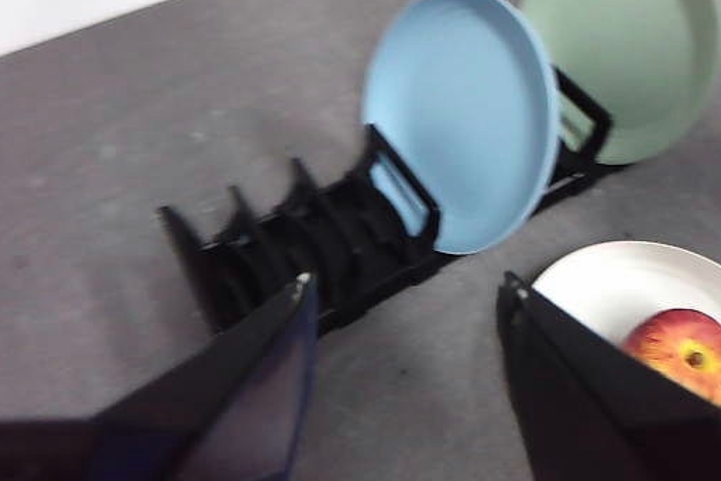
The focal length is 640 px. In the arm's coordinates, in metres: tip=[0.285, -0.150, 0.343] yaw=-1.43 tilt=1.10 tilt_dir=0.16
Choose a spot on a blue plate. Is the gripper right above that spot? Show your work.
Blue plate: at (462, 93)
Spot straight below the gripper: below the picture
Error right in the picture ≈ 0.036 m
Error up in the picture ≈ 0.320 m
Picture right, in the arm's axes = (cos(yaw), sin(yaw)) = (cos(-1.43), sin(-1.43)) = (0.140, -0.990)
Picture up, in the arm's axes = (-sin(yaw), cos(yaw)) = (0.990, 0.140)
Move = error right × picture right + error up × picture up = 0.036 × (0.140, -0.990) + 0.320 × (0.990, 0.140) = (0.322, 0.009) m
Target = tip + move = (0.285, -0.150) + (0.322, 0.009) = (0.607, -0.141) m
Distance to move = √(0.322² + 0.009²) = 0.322 m
Lined up (within 0.02 m)? 0.322 ≥ 0.02, so no
